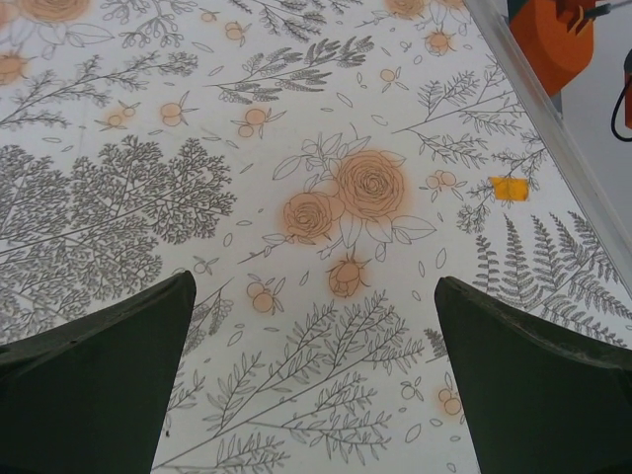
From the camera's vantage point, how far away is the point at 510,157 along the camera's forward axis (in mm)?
241

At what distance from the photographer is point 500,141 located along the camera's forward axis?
24.4cm

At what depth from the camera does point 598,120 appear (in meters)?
0.285

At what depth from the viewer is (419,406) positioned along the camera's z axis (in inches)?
7.57

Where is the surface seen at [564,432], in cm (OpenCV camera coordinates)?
(4.6, 3.7, 7.2)

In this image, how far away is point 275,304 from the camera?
0.197 metres

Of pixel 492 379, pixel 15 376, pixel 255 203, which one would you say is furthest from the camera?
pixel 255 203

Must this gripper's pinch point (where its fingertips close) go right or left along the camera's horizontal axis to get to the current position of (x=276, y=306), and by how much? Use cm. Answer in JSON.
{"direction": "left", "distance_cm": 1.9}

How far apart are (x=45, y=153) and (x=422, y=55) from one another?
0.757ft

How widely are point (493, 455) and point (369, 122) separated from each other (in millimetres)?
184

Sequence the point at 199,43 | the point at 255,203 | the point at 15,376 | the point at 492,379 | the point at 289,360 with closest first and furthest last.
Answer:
the point at 15,376 < the point at 492,379 < the point at 289,360 < the point at 255,203 < the point at 199,43

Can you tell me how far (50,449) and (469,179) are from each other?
226 millimetres

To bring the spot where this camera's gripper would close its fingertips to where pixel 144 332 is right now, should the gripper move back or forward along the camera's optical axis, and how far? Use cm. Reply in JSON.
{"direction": "back", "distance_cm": 4.1}

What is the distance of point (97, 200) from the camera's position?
199mm

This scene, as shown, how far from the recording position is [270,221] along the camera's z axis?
0.684ft

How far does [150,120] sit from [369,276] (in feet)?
0.488

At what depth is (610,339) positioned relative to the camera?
217 mm

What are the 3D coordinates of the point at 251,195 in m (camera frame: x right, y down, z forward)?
(-0.036, -0.022, 0.211)

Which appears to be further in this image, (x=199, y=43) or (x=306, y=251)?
(x=199, y=43)

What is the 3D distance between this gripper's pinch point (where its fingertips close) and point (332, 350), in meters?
0.060

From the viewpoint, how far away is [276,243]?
0.206 metres

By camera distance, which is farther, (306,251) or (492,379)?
(306,251)

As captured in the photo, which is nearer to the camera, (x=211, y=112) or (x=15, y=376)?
(x=15, y=376)

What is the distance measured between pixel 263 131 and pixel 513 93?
0.169 meters

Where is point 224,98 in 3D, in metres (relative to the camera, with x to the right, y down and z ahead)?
(-0.054, -0.080, 0.225)

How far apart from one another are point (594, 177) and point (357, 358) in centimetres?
23.9

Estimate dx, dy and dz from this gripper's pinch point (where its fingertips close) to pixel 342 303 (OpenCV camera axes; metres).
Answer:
(0.014, 0.016, 0.052)
